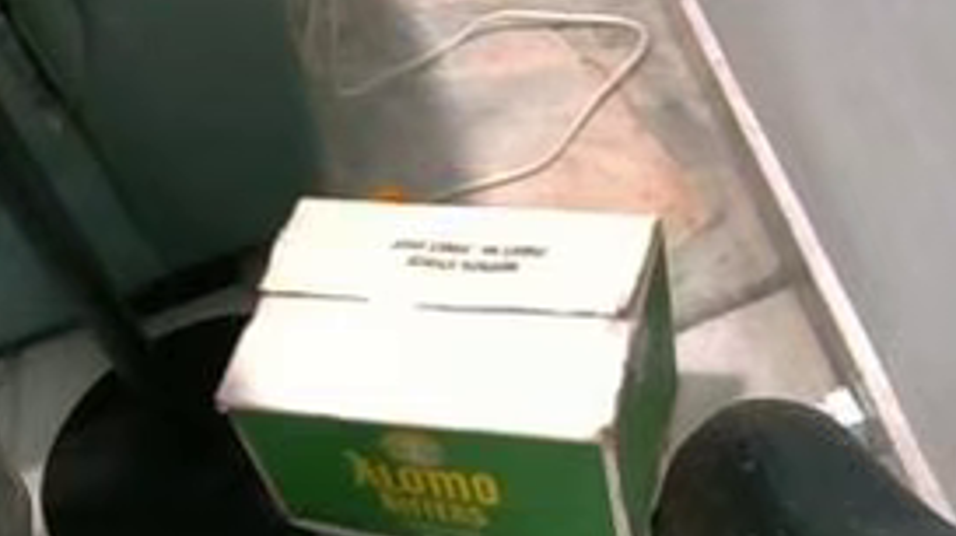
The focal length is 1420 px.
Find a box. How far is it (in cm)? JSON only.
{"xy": [449, 376], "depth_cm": 89.3}
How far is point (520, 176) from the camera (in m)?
1.13
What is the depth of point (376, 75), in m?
1.24
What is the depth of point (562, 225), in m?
0.92
